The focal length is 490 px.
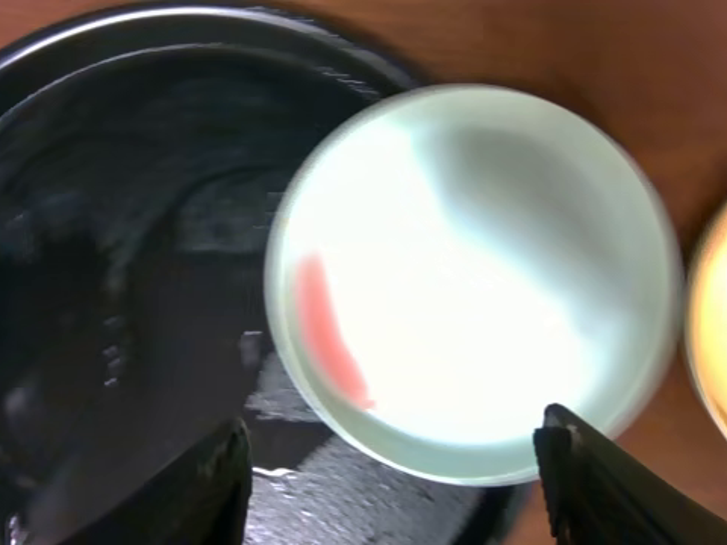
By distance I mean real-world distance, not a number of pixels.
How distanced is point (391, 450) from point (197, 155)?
0.607 feet

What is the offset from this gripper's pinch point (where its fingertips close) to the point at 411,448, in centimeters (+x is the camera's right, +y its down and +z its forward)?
(2.2, 5.8, 16.2)

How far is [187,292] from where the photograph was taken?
10.33 inches

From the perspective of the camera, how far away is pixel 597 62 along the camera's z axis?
26.7 centimetres

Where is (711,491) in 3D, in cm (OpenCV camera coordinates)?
(19.2, 12.1, 26.2)

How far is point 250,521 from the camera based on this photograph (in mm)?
259

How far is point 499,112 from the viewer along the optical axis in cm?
23.4

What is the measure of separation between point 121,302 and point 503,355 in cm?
20.4

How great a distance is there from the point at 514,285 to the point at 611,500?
20.3 centimetres

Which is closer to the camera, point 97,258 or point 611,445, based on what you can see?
point 611,445

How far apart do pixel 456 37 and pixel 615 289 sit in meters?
0.161

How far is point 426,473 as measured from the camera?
252 millimetres

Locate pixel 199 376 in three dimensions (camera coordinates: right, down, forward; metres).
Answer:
(-0.086, 0.055, 0.262)

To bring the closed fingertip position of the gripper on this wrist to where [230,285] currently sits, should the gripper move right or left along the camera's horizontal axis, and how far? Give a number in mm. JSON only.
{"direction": "left", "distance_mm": 73}

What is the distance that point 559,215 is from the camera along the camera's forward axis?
247mm

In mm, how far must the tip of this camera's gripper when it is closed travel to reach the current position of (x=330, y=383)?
168

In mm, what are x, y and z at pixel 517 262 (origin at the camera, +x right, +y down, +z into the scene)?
(82, -5, 259)

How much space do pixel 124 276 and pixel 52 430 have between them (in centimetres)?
8.9

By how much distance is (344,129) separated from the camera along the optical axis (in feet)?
0.792

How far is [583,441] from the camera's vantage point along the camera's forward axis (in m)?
0.076

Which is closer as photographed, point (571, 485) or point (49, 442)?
point (571, 485)

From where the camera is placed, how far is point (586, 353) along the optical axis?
0.838 feet

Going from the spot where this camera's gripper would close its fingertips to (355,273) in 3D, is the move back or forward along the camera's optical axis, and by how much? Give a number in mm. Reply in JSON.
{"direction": "forward", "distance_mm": 168}

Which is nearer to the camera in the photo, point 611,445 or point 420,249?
point 611,445

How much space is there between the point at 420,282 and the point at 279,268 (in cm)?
7.4
